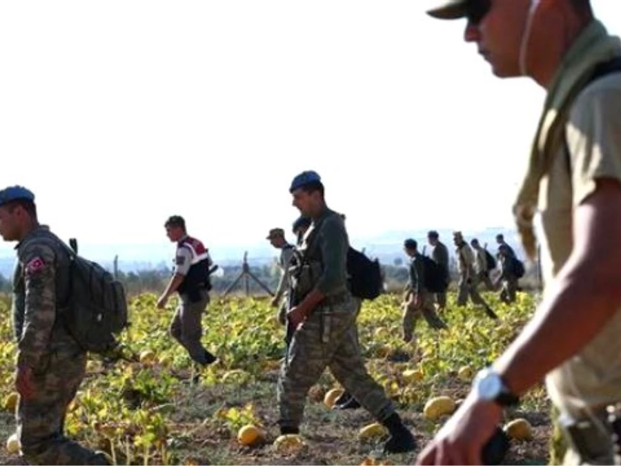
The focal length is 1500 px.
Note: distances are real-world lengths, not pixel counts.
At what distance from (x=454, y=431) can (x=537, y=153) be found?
576 millimetres

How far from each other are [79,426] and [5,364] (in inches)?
200

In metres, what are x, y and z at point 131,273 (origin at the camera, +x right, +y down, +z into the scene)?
(-7.72, 1.76, 64.97)

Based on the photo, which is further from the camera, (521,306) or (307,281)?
(521,306)

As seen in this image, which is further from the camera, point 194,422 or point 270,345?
point 270,345

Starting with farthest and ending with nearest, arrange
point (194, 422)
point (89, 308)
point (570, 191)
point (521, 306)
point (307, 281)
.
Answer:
point (521, 306) → point (194, 422) → point (307, 281) → point (89, 308) → point (570, 191)

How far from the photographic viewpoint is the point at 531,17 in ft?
9.52

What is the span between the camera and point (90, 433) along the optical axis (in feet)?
32.0

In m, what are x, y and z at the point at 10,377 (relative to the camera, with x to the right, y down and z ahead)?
(-2.68, 1.29, 13.47)

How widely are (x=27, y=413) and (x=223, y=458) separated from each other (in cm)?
209

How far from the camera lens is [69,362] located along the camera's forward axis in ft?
25.5

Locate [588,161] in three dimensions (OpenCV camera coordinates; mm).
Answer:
(488, -125, 2634)

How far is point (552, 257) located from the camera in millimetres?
2849

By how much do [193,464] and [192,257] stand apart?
20.9 ft

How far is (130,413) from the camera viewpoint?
32.0ft

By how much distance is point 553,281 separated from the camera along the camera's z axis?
2.80m

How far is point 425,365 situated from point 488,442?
34.8ft

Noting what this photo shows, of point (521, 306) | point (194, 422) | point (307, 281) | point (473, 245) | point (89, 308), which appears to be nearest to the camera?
point (89, 308)

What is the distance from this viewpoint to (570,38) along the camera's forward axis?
292 centimetres

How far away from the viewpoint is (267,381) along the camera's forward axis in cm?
1453

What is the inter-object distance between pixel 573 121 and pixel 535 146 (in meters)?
0.15

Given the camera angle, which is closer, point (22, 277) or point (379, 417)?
point (22, 277)

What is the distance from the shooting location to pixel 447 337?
1755 cm
